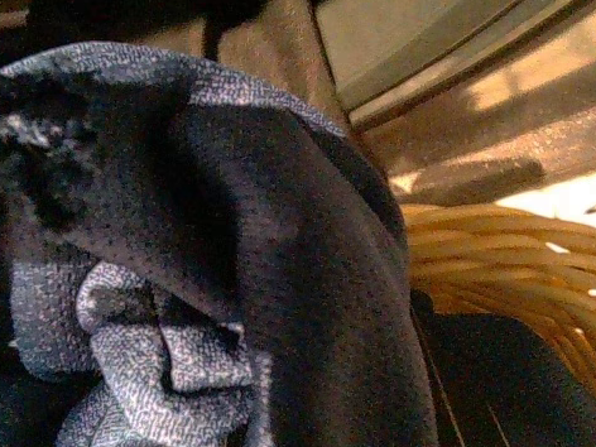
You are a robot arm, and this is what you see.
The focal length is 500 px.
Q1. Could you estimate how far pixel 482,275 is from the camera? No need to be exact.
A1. Roughly 12 centimeters.

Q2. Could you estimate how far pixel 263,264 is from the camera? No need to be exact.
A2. Roughly 6 centimeters.

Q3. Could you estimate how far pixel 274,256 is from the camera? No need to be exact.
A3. Roughly 6 centimeters.

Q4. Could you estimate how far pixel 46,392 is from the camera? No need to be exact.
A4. Roughly 7 centimeters.

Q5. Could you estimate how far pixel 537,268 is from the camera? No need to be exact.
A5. Roughly 12 centimeters.

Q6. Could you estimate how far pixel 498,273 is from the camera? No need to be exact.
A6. Roughly 12 centimeters.

